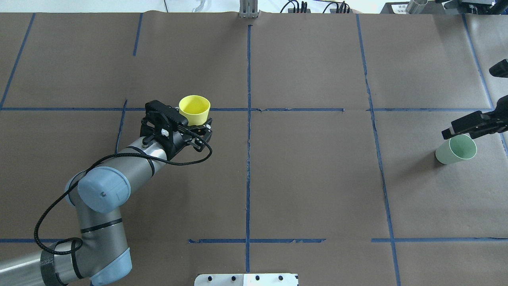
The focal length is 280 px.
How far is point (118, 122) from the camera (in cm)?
87.3
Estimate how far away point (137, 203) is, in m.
0.79
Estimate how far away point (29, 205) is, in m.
0.78
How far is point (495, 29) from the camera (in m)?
1.02
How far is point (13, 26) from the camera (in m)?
1.00
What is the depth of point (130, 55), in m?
0.97
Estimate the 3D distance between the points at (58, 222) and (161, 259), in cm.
30.9
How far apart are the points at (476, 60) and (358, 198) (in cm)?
68.1
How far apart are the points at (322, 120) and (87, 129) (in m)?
0.74
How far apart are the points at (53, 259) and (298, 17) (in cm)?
100.8
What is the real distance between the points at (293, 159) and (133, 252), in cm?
51.4
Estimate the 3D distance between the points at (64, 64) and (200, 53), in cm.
46.0
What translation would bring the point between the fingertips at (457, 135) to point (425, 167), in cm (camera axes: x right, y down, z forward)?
3.1, 9.0, 17.3
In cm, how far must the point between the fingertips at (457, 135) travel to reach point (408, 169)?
19.8
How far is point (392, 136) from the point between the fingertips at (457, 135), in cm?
21.1
